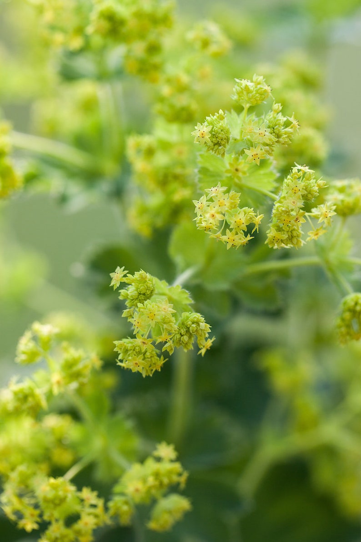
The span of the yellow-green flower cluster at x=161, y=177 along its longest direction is 28 millimetres.
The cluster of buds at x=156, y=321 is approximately 20 millimetres in width.
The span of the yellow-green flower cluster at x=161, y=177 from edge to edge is 15 millimetres.
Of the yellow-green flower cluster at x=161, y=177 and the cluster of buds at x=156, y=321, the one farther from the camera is the yellow-green flower cluster.
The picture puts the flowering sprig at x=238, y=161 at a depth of 194 millimetres.
